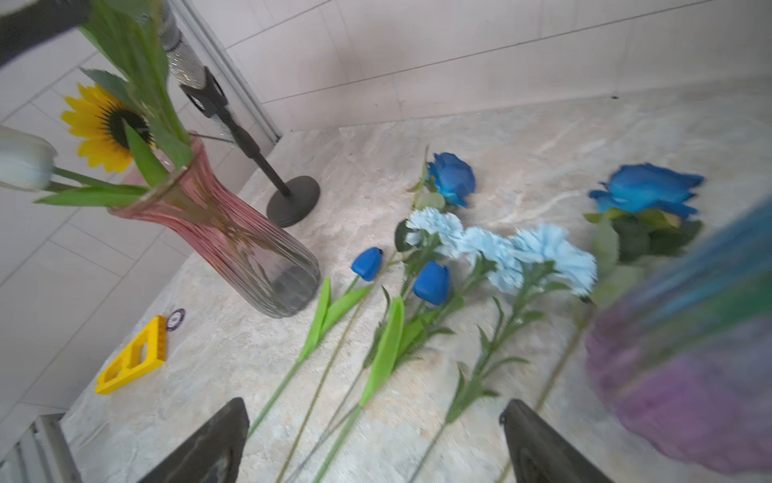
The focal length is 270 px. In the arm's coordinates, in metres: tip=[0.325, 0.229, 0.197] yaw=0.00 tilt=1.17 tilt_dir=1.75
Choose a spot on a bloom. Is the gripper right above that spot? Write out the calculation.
Bloom: at (454, 182)
Going straight down, the gripper lands at: (463, 452)
Error right in the picture ≈ 0.044 m, after correcting for the viewing angle (in raw pixels, the point is left of the landing spot)
Error up in the picture ≈ 0.254 m
Picture right, in the arm's axes = (cos(yaw), sin(yaw)) = (cos(0.00), sin(0.00)) = (1.000, 0.000)
Picture up, in the arm's axes = (-sin(yaw), cos(yaw)) = (0.000, 1.000)
Move = error right × picture right + error up × picture up = 0.044 × (1.000, 0.000) + 0.254 × (0.000, 1.000) = (0.044, 0.254) m
Goal = tip + move = (0.325, 0.229) + (0.044, 0.254) = (0.369, 0.483) m
Length of the move = √(0.044² + 0.254²) = 0.258 m
Lined up (within 0.02 m)? 0.258 ≥ 0.02, so no
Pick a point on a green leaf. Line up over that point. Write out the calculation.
Green leaf: at (384, 361)
Going straight down, the gripper lands at: (463, 452)
Error right in the picture ≈ -0.059 m
Error up in the picture ≈ 0.068 m
Picture right, in the arm's axes = (cos(yaw), sin(yaw)) = (cos(0.00), sin(0.00)) = (1.000, 0.000)
Picture up, in the arm's axes = (-sin(yaw), cos(yaw)) = (0.000, 1.000)
Move = error right × picture right + error up × picture up = -0.059 × (1.000, 0.000) + 0.068 × (0.000, 1.000) = (-0.059, 0.068) m
Goal = tip + move = (0.325, 0.229) + (-0.059, 0.068) = (0.266, 0.297) m
Length of the move = √((-0.059)² + 0.068²) = 0.090 m
Lined up before the move (within 0.02 m)? 0.090 ≥ 0.02, so no
